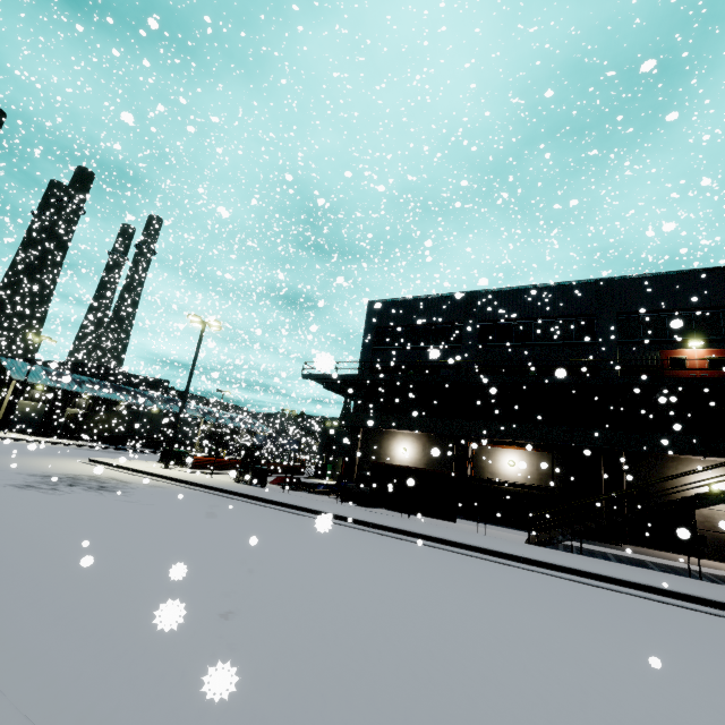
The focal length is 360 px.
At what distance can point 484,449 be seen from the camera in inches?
899

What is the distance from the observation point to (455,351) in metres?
25.6

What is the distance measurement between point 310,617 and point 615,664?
4.43 metres

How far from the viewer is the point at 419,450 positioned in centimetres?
2470

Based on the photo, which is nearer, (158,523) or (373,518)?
(158,523)

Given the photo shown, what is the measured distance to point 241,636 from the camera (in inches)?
179

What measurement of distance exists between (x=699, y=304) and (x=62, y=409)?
207 feet

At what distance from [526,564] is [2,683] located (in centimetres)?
1135

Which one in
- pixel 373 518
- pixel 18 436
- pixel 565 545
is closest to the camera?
pixel 373 518

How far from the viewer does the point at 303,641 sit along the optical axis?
4613mm

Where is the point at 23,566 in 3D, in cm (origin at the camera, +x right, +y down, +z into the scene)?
(-534, 322, 571)

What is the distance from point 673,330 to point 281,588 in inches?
950

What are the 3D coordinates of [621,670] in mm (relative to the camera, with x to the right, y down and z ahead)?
(3615, 4295, 5062)

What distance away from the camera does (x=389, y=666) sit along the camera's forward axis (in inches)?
170

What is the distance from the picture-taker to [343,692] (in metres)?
3.71

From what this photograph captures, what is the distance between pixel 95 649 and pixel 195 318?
23.2 m

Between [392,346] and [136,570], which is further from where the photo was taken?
[392,346]

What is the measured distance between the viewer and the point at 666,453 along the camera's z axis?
17703 mm

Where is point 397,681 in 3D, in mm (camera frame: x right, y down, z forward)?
(383, 3536, 4020)

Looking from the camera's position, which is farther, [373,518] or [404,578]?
[373,518]

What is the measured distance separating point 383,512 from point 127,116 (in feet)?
55.6

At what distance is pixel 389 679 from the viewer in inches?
159

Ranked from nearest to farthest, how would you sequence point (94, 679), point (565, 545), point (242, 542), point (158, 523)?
point (94, 679)
point (242, 542)
point (158, 523)
point (565, 545)
